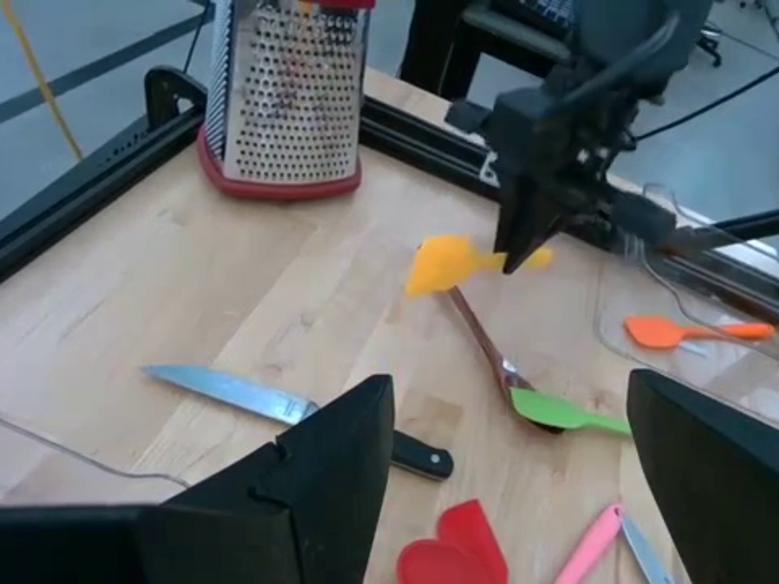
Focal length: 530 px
Does the robot need to move its hand up or down, as its camera sees things, to point at the black-handled steel knife @ [424, 459]? Answer in JSON. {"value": "down"}
Is the gripper going to be short of the yellow plastic spatula @ [448, 260] even after moving 3.4 inches in the direction it points? Answer in JSON. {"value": true}
which way to nudge the arm for the black-handled steel knife @ [424, 459], left or right
Answer in JSON. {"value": "left"}
lateral offset of the light green spoon @ [542, 407] from the gripper fingers (inches)? Answer in JSON. Count right as positive. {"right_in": 2.3}
